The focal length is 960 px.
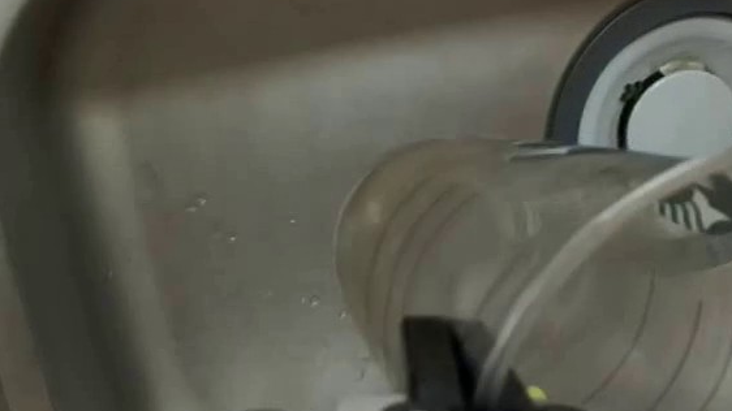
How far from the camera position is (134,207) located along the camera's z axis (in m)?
0.545

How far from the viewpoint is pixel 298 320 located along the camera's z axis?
0.587m

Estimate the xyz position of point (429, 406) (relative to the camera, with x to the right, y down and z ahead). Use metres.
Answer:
(0.009, 0.028, 0.133)

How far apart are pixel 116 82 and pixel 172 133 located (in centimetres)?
4.2

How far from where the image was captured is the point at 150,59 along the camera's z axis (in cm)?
52.8

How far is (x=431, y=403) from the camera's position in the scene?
0.135 metres

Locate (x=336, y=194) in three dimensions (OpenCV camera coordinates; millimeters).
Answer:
(-18, -6, 572)

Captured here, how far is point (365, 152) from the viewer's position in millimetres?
570

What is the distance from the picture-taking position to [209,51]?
0.534 meters

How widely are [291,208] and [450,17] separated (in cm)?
14.2

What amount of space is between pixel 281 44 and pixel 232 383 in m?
0.210

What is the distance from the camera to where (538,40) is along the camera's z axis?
0.577 m

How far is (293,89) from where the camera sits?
1.808 feet

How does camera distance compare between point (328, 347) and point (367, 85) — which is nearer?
point (367, 85)

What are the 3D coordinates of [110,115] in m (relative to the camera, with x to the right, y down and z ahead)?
(-0.144, -0.051, 0.529)

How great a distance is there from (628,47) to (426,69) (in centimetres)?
13.1

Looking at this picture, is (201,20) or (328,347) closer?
(201,20)

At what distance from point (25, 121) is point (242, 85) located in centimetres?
14.0

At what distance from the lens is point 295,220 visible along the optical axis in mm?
571

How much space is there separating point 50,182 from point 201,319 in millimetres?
131
